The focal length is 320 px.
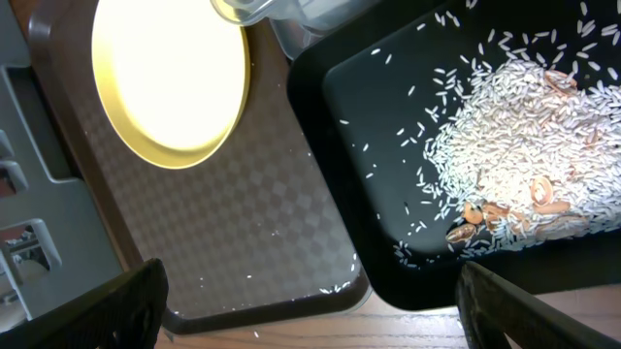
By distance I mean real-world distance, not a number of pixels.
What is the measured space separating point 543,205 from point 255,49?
9.24 inches

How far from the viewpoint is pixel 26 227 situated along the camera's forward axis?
1.141 feet

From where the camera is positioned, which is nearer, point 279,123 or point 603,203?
point 603,203

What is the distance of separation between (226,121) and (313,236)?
0.128m

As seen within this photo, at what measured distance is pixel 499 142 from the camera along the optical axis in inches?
7.81

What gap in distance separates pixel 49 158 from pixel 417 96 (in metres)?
0.429

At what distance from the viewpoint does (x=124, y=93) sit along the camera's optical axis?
32.7 cm

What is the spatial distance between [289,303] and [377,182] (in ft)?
0.493

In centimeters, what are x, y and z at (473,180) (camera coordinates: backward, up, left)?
(-21.0, -0.5, -11.1)

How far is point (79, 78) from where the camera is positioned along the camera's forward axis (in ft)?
1.182

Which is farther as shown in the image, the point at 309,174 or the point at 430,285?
the point at 309,174

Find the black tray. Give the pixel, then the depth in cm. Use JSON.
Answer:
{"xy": [388, 195], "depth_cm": 24.0}

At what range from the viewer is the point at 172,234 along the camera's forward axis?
35.0 cm

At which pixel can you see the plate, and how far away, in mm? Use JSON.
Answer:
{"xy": [170, 78], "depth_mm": 301}

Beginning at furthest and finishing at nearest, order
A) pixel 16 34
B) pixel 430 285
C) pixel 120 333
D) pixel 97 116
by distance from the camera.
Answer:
1. pixel 16 34
2. pixel 97 116
3. pixel 430 285
4. pixel 120 333

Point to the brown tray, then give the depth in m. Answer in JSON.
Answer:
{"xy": [244, 243], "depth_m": 0.309}

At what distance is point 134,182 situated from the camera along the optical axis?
0.359 metres

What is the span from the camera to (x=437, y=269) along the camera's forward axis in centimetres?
23.5

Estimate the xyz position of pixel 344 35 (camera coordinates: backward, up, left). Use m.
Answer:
(-0.201, 0.088, -0.024)

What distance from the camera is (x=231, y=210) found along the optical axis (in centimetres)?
30.7
